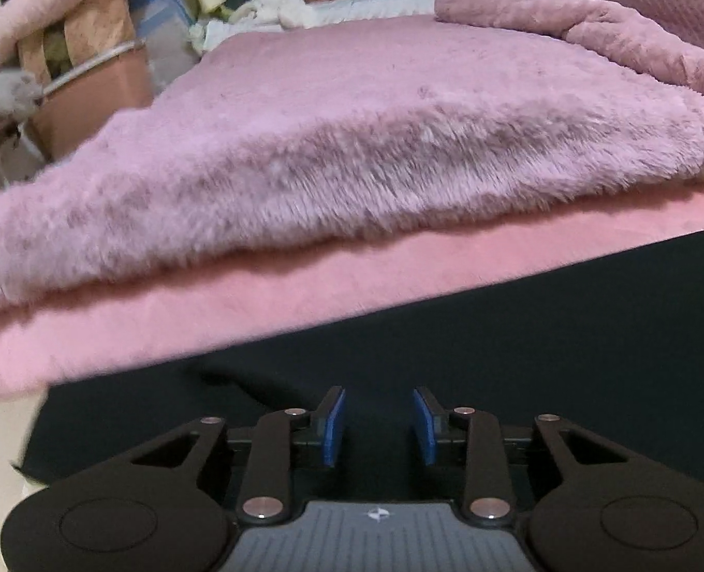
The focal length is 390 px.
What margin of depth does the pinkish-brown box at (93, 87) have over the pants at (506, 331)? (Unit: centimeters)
95.4 centimeters
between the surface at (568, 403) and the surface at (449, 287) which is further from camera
the surface at (449, 287)
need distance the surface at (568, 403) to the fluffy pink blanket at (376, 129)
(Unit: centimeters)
23.0 centimeters
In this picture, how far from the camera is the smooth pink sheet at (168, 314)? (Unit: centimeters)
29.4 centimeters
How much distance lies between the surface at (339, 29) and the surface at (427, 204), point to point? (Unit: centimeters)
136.1 centimeters
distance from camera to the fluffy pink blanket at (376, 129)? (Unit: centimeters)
27.6 centimeters
